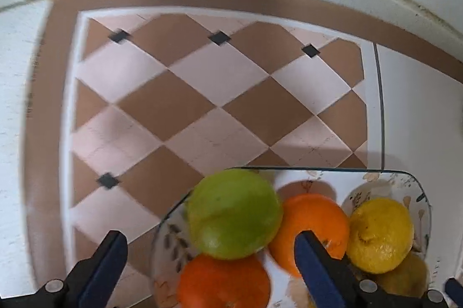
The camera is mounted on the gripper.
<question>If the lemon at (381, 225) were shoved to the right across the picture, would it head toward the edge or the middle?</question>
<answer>The edge.</answer>
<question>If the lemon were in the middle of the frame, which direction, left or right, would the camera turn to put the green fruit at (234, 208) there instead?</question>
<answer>Left.</answer>
